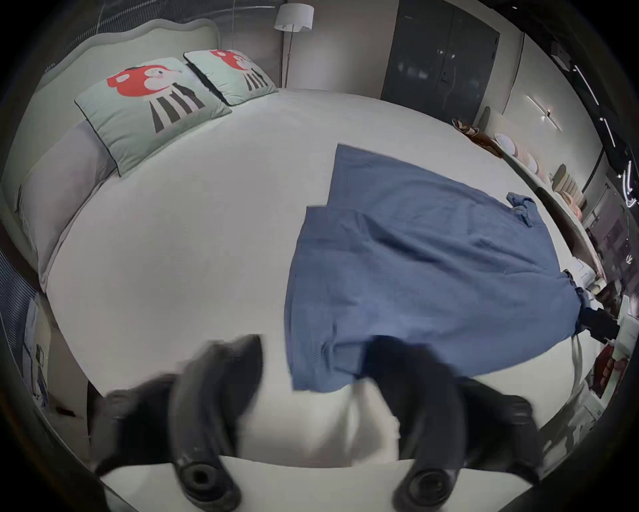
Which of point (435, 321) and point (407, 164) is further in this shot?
point (407, 164)

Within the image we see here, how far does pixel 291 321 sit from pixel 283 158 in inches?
9.60

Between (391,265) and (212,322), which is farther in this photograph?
(391,265)

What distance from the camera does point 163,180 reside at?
0.747 ft

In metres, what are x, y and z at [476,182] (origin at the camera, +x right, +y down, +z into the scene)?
(0.367, -0.172, 0.324)

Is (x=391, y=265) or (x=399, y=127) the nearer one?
(x=391, y=265)

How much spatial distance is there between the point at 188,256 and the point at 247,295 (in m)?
0.079

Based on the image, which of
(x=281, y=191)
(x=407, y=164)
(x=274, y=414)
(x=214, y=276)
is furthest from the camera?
(x=407, y=164)

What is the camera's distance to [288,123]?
382mm

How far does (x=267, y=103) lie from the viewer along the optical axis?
1.798ft

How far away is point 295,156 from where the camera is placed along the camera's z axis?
0.903 feet

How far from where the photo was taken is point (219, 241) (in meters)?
0.172

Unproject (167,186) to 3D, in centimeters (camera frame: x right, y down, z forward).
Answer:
(-23.7, -10.7, 21.9)

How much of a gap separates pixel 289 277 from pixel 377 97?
291.8 centimetres

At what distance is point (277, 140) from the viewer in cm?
31.3

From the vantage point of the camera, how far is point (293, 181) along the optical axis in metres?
0.234

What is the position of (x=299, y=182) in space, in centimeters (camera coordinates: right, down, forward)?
(-2.6, -9.4, 23.3)

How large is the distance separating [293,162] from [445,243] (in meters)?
0.236

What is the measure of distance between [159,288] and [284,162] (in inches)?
9.18

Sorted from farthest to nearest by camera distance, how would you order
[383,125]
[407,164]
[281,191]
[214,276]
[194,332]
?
[383,125] → [407,164] → [281,191] → [214,276] → [194,332]

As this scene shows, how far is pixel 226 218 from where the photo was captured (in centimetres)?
18.9

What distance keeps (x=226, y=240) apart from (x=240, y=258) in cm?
2.8

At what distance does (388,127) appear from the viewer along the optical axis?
1.461 ft
